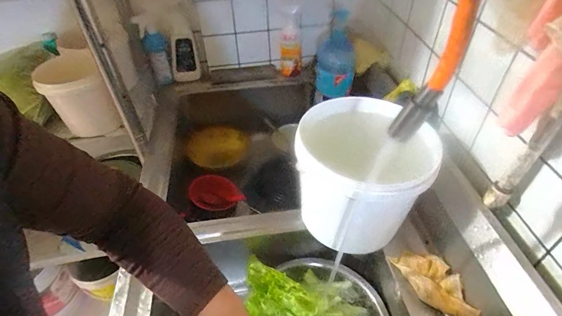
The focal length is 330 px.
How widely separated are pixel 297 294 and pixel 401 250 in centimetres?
21.1

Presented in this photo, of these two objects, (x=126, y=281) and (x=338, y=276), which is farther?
(x=338, y=276)

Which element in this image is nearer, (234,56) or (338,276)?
(338,276)

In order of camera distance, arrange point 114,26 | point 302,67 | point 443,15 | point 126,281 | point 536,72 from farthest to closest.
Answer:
point 302,67 → point 114,26 → point 443,15 → point 126,281 → point 536,72

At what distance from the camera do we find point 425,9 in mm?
695

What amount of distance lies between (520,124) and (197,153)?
0.83m

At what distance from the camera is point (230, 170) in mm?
1041

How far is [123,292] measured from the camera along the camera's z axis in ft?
1.84

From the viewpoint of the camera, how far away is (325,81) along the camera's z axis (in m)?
0.82

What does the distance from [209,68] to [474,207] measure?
2.832 ft

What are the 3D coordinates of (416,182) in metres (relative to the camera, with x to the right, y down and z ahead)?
(0.194, 0.035, 0.481)

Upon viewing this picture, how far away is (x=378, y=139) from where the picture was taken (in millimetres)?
622

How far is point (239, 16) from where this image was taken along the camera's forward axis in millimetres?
994

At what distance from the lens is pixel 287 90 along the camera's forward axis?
3.610 ft

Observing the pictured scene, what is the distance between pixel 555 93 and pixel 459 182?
224 millimetres

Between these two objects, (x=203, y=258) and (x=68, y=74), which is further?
(x=68, y=74)

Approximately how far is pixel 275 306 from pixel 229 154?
21.69 inches

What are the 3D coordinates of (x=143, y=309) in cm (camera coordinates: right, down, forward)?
(-22.6, 24.9, 55.1)

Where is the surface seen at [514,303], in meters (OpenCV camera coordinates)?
(0.304, 0.190, 0.436)

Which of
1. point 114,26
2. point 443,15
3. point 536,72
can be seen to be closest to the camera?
point 536,72

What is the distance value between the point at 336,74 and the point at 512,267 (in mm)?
528

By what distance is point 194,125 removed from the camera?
1.05 m

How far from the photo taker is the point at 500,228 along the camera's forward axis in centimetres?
49.0
